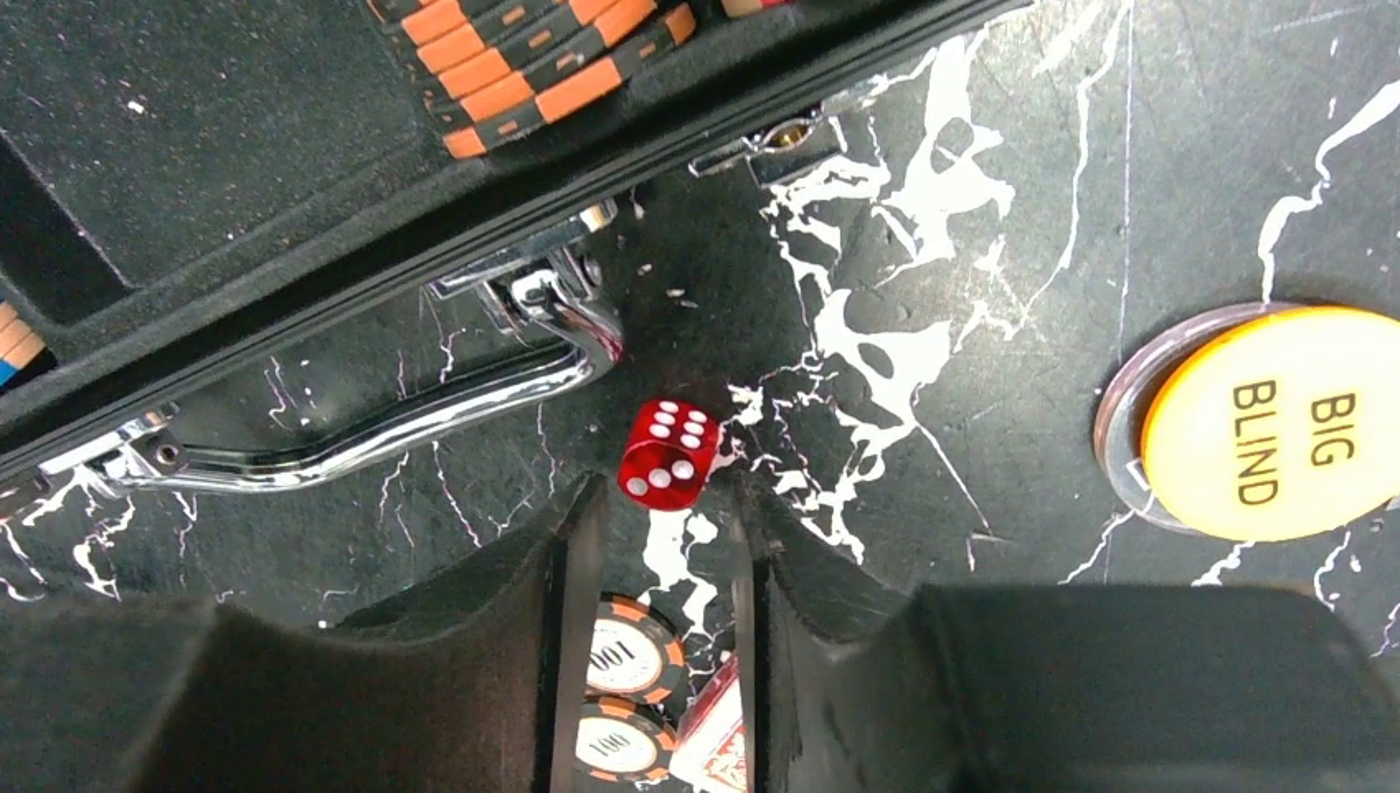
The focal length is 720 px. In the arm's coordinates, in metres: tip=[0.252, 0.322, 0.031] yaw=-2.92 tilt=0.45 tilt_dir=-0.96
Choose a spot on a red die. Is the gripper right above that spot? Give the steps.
Red die: pixel (672, 441)
Where the gripper would land: (666, 481)
Error right in the picture ≈ 0.001 m
Error up in the picture ≈ 0.008 m
Picture right, in the arm's axes = (cos(yaw), sin(yaw)) = (cos(-2.92), sin(-2.92)) = (-0.976, -0.220)
Picture up, in the arm's axes = (-sin(yaw), cos(yaw)) = (0.220, -0.976)
Move = error right × picture right + error up × picture up = 0.001 × (-0.976, -0.220) + 0.008 × (0.220, -0.976) = (0.001, -0.008) m
Goal = tip + move = (0.252, 0.322) + (0.001, -0.008) = (0.253, 0.314) m
Distance to move = √(0.001² + (-0.008)²) = 0.008 m
Lined up (within 0.02 m)? 0.008 < 0.02, so yes
